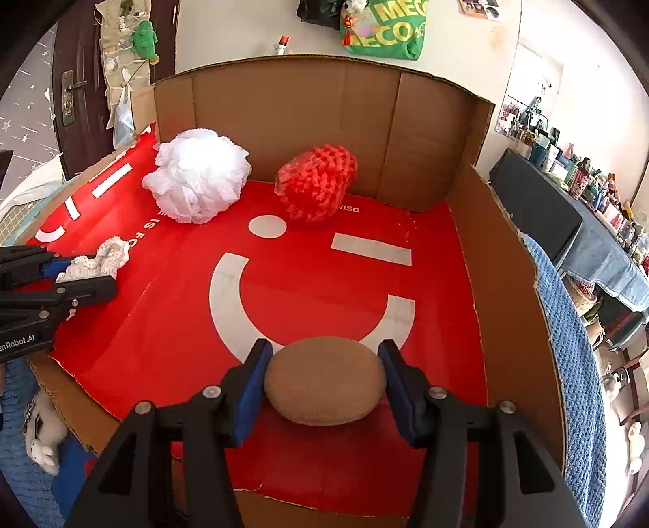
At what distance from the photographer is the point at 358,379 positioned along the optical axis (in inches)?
3.81

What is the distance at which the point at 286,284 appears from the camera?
0.159 metres

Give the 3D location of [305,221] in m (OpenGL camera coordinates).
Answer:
(-0.017, 0.051, -0.207)

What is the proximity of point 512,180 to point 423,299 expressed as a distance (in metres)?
1.094

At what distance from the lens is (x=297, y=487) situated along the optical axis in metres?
0.080

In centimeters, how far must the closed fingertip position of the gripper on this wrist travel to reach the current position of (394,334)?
4.2

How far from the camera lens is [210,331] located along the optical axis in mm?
128

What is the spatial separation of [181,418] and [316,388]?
0.176 feet

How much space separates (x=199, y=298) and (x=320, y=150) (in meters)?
0.152

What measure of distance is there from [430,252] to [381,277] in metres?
0.054

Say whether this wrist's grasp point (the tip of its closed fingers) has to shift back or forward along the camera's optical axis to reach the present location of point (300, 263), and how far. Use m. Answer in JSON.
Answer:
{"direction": "forward", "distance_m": 0.045}

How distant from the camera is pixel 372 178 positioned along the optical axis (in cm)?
22.3

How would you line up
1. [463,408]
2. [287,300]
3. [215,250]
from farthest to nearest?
[215,250], [287,300], [463,408]

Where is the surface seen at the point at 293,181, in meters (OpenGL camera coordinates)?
(-0.024, 0.075, -0.176)

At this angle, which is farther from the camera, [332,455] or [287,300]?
[287,300]

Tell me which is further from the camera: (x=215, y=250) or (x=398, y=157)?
(x=398, y=157)

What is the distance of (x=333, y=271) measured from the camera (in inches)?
6.79

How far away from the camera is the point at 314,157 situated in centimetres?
18.4

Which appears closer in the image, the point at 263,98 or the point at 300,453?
the point at 300,453

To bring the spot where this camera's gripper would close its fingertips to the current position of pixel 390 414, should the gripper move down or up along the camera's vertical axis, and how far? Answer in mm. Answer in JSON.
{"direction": "down", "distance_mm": 28}

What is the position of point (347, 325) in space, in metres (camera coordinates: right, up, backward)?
(0.013, -0.026, -0.144)

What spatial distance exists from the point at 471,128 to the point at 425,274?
136 millimetres

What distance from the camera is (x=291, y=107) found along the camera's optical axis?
0.187 metres

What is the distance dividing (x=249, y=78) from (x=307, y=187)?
0.448ft

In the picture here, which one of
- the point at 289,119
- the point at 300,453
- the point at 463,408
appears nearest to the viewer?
the point at 463,408

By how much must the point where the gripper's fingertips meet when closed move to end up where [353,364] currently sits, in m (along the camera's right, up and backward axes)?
(0.011, 0.001, 0.026)

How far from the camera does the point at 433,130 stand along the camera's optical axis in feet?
0.567
